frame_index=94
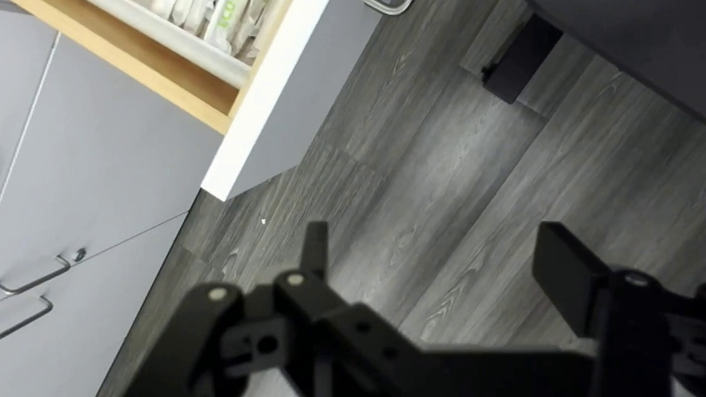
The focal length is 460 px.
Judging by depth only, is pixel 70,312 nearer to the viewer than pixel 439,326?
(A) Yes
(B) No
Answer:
A
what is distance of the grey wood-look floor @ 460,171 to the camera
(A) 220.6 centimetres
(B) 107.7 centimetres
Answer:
B
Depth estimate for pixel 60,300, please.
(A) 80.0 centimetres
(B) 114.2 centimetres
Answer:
A
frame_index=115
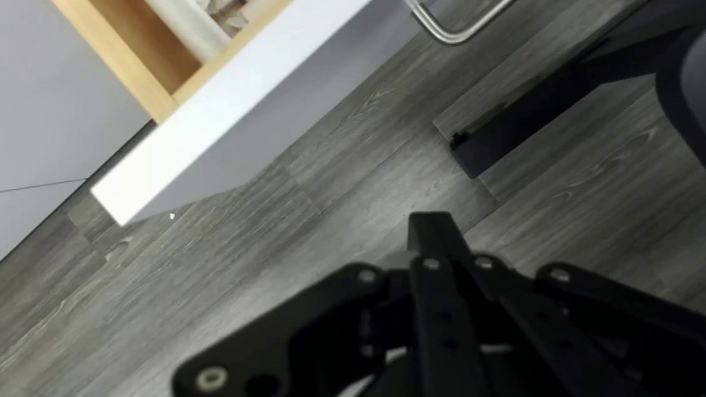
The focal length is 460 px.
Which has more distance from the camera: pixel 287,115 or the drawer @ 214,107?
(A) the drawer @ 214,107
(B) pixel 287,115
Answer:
B
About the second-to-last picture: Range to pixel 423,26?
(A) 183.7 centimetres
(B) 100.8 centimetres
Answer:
B
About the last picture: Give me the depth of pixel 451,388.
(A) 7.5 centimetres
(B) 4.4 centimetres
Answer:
A
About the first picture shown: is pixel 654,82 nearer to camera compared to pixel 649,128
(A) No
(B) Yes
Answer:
B
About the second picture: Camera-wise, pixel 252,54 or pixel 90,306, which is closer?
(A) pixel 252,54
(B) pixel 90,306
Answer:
A
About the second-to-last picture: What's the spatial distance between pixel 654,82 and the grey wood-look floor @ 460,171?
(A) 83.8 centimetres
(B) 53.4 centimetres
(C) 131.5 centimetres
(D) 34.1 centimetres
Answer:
A
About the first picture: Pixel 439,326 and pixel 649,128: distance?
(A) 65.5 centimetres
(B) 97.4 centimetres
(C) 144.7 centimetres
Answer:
A
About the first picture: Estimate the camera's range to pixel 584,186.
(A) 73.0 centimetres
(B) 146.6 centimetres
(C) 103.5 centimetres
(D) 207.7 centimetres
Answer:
C
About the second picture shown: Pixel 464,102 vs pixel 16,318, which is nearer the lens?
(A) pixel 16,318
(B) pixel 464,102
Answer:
B
